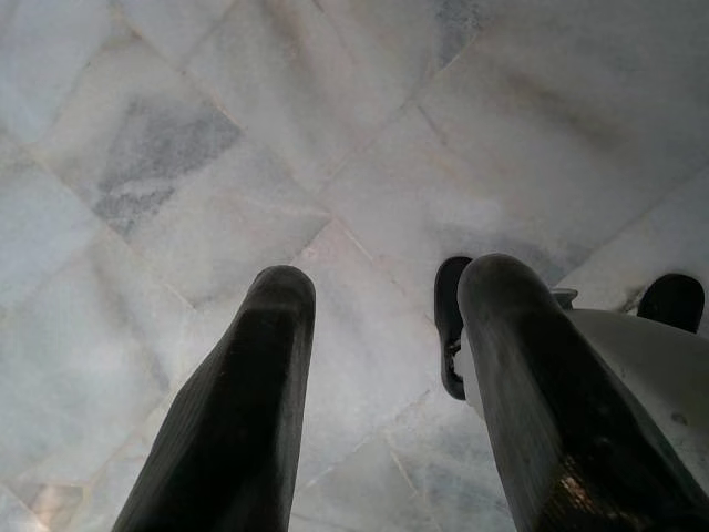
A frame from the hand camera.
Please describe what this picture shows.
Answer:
The picture shows two dark gripper fingers extended over a pale, grey-veined marble tile floor, with black footwear and a light-coloured object partly visible behind the right finger.
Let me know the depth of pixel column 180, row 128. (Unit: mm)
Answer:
~654 mm
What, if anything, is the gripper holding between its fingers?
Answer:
Nothing; the gripper is open and empty.
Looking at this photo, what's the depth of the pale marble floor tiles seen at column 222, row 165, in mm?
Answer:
~650 mm
